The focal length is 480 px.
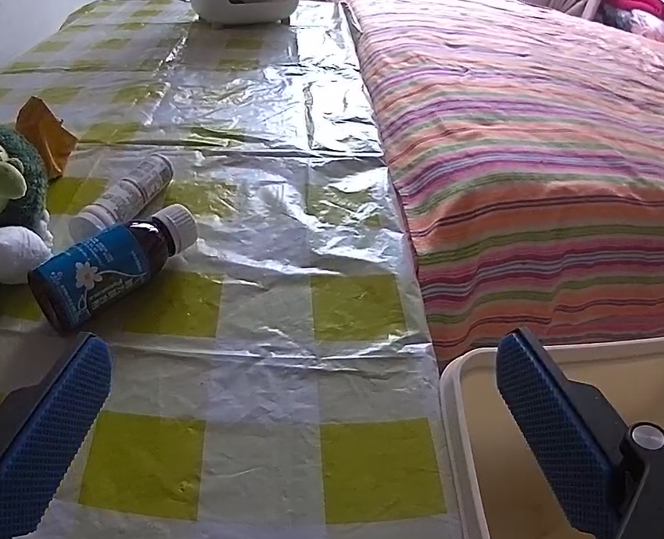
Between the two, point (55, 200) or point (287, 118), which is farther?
point (287, 118)

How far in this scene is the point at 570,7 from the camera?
7.530 feet

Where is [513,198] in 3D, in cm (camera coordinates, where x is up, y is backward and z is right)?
(6.1, -41.9, 16.8)

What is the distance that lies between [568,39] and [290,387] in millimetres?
1191

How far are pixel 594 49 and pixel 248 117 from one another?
985mm

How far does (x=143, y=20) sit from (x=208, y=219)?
2.138 feet

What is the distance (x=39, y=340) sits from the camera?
24.3cm

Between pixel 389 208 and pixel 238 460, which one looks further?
pixel 389 208

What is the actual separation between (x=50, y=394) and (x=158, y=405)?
15.7cm

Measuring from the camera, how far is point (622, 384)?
0.950 feet

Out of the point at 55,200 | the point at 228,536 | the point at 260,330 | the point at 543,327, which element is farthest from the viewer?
the point at 543,327

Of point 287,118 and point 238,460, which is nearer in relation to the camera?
point 238,460

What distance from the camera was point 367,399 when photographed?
0.25m

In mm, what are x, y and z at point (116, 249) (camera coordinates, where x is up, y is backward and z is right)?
(9, -256, -122)

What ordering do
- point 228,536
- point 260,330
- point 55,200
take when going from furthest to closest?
point 55,200 > point 260,330 > point 228,536

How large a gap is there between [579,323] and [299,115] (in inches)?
15.36

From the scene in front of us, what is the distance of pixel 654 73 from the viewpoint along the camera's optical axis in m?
0.96

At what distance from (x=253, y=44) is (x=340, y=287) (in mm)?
532

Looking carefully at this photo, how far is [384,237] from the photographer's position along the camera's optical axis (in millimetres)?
351

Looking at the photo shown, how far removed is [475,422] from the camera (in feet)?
0.96

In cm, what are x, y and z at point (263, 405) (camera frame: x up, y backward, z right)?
(-7.0, -23.8, -3.4)

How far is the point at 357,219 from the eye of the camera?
365 millimetres

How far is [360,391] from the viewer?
251mm
